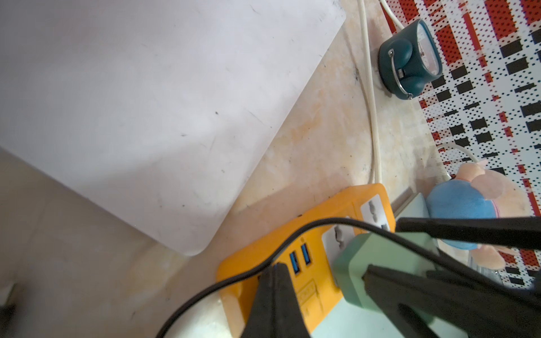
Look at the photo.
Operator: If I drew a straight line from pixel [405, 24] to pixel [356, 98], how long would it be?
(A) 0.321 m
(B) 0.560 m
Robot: (A) 0.321 m
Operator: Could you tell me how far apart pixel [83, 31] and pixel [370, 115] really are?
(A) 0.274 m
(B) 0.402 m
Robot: (A) 0.274 m
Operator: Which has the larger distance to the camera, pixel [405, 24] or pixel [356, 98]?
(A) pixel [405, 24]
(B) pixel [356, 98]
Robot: (A) pixel [405, 24]
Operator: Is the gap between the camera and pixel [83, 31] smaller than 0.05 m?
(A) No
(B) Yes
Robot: (A) No
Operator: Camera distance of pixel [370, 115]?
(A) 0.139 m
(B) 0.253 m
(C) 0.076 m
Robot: (B) 0.253 m
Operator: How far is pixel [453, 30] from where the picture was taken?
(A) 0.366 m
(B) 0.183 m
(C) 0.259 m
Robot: (A) 0.366 m
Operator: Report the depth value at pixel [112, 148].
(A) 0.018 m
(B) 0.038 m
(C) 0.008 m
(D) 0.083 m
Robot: (D) 0.083 m
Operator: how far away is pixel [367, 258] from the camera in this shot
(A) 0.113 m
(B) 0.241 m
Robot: (A) 0.113 m
